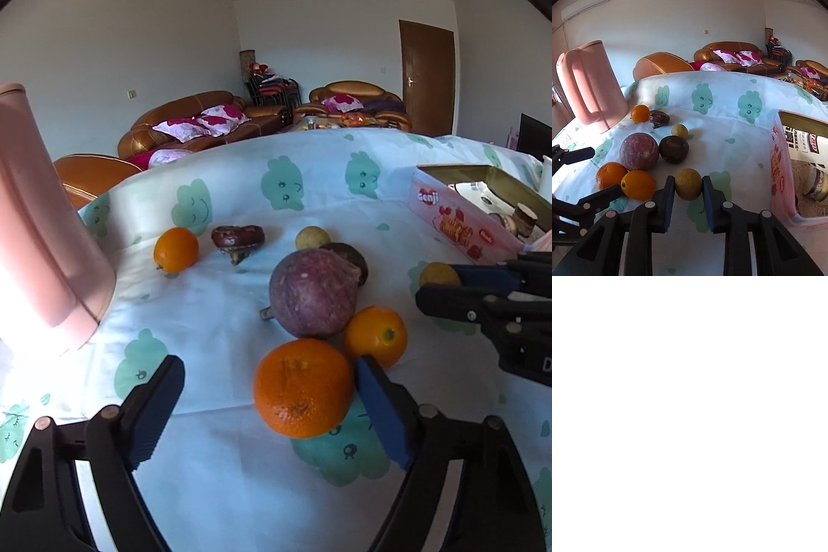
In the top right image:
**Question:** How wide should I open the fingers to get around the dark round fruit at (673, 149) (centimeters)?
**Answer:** 3.9 cm

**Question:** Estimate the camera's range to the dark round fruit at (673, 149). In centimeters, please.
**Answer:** 16.1 cm

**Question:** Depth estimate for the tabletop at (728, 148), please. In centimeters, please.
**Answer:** 17.2 cm

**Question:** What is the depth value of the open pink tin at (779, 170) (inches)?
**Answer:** 4.3 in

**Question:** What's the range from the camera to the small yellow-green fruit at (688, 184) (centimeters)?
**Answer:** 10.8 cm

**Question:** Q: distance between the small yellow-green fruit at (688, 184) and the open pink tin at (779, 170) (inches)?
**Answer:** 3.7 in

